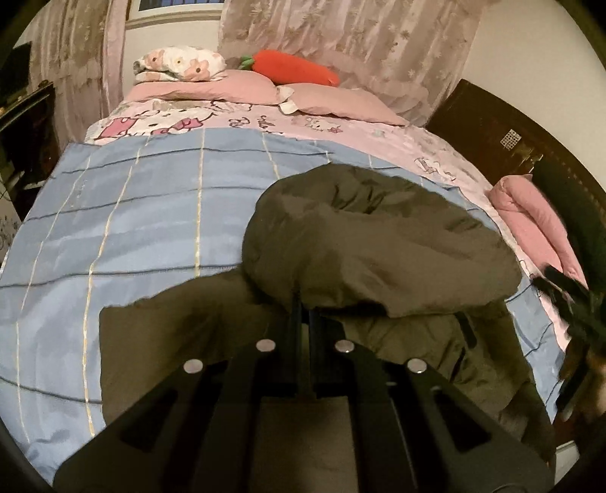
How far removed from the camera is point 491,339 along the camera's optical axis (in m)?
0.18

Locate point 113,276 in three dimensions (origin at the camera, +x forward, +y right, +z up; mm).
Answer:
(225, -246, -46)

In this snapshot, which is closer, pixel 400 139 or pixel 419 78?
pixel 400 139

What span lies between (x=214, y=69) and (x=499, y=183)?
130.0 centimetres

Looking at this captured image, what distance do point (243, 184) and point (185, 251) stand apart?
0.604 feet

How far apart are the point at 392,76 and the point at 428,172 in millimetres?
910

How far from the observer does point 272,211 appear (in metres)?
0.19

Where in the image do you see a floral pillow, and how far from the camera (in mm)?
(178, 65), 613 mm

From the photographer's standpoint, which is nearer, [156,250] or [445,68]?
[156,250]

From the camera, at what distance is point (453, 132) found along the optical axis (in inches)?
52.20

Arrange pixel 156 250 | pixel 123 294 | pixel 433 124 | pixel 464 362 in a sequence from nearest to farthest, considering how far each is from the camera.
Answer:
pixel 464 362
pixel 123 294
pixel 156 250
pixel 433 124

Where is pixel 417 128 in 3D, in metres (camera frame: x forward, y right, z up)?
(1.285, 0.758, 0.748)

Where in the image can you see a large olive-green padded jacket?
(379, 243)

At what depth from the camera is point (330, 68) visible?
1.08m

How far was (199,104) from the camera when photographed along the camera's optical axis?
0.71 m

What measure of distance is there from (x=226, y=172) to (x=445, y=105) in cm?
181.3

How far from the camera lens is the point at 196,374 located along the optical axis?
5.8 centimetres

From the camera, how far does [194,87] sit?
2.263 feet

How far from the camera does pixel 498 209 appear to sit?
755 mm
